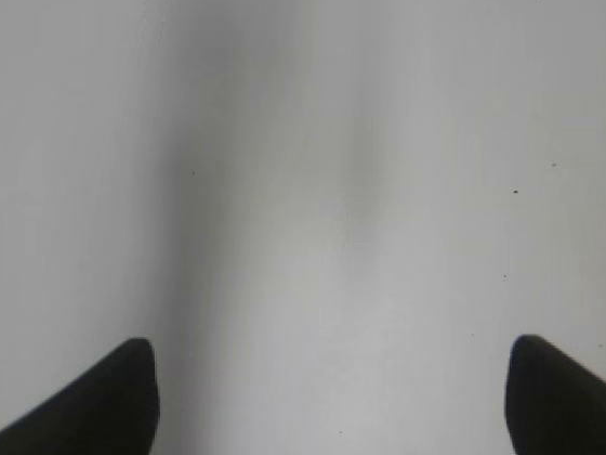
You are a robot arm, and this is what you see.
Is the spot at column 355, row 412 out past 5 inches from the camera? Yes
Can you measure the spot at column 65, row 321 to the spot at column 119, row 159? About 4.3 inches.
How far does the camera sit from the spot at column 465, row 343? Roughly 13.1 inches from the viewpoint.
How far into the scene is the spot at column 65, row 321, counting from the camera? It's roughly 13.8 inches from the lens.
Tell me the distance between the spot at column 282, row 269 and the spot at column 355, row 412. roughly 4.0 inches
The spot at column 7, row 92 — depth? Maybe 13.6 inches.
